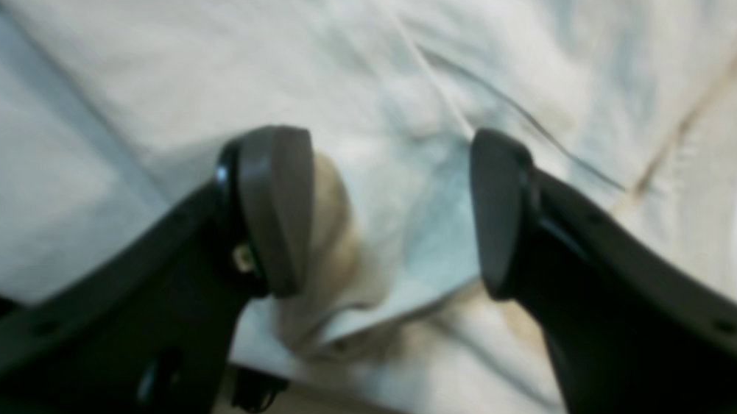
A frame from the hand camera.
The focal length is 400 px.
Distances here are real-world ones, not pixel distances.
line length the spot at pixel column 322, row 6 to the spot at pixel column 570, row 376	11 cm
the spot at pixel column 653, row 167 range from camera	11 cm
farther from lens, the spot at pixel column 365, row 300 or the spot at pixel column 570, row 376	the spot at pixel column 365, row 300
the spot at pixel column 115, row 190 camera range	13 cm
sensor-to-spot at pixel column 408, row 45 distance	11 cm
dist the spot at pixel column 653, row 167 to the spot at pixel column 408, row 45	8 cm
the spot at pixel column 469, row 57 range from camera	11 cm
